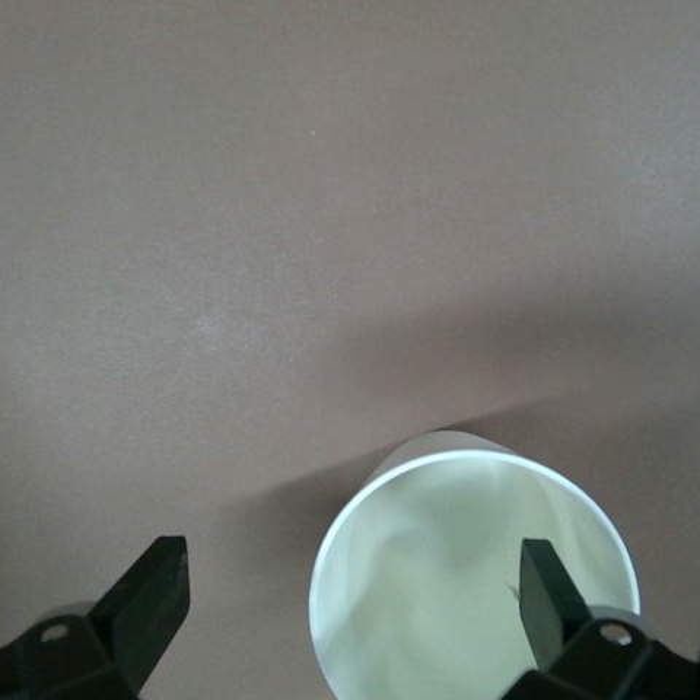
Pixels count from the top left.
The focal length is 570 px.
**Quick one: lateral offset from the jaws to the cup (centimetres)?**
1.9 to the right

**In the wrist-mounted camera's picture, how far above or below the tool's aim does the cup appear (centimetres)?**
2.4 down

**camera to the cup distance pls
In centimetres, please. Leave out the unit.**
18.1

